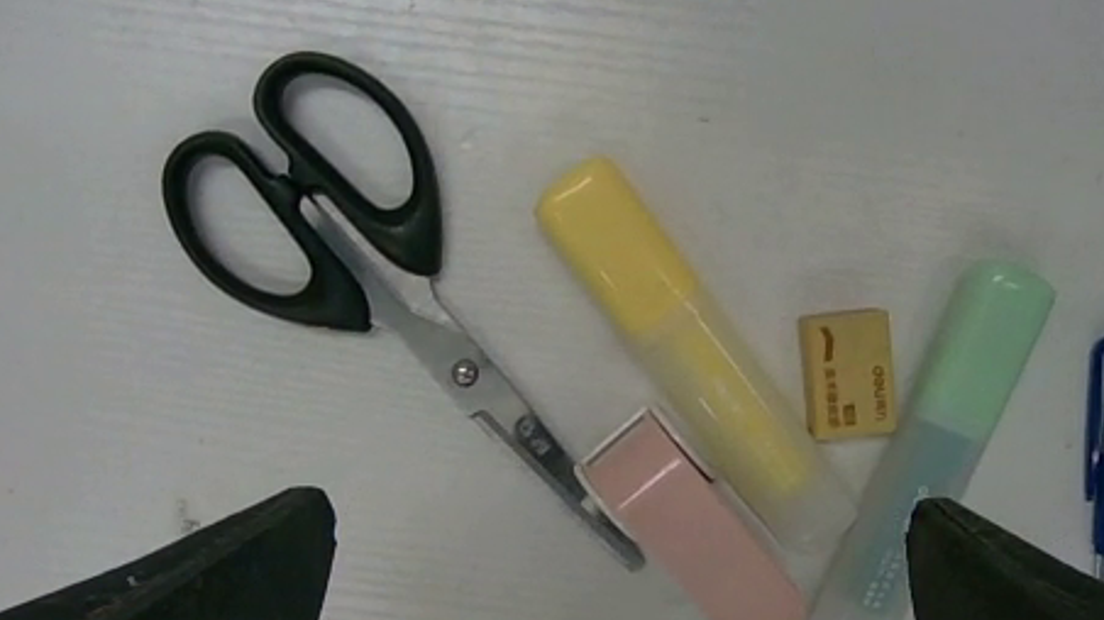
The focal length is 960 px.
- For a 1 centimetre opening, is the yellow marker located at x=743, y=425 narrow enough?
- No
- How long is the yellow marker located at x=743, y=425 physically in centimetres? No need to be exact. Say it as you would aloud.
- Twelve centimetres
- What's the depth of the yellow marker located at x=743, y=425 in this frame in centimetres? No need to be exact. Say it as you would aloud.
- Twenty-five centimetres
